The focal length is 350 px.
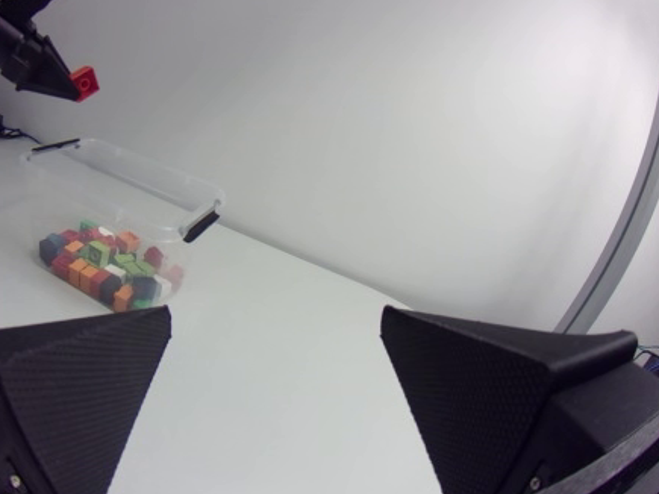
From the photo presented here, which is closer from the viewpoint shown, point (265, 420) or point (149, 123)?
point (265, 420)

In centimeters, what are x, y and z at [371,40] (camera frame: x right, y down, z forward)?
(10.2, -42.7, 62.5)

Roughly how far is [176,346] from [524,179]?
78.1 cm

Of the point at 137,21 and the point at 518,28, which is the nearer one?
the point at 518,28

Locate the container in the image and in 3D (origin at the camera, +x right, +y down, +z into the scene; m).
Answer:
(135,168), at (-0.313, -0.126, 0.487)

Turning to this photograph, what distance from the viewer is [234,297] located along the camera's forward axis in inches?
22.63

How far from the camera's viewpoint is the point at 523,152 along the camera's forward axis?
68.5 cm

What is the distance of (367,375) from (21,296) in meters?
0.546

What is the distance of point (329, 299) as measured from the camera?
2.304 ft

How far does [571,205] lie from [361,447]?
0.747 m

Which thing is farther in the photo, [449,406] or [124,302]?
[124,302]

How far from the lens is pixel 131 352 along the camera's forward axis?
7.0 cm

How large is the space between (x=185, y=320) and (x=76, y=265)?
18.3 centimetres

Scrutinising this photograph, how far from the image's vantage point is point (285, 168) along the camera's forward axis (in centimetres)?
74.7

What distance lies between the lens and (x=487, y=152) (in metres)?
0.695

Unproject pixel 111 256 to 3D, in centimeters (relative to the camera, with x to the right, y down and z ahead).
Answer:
(-27.2, 1.6, 37.1)

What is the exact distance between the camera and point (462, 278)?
81.3cm

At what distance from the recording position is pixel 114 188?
1.625ft
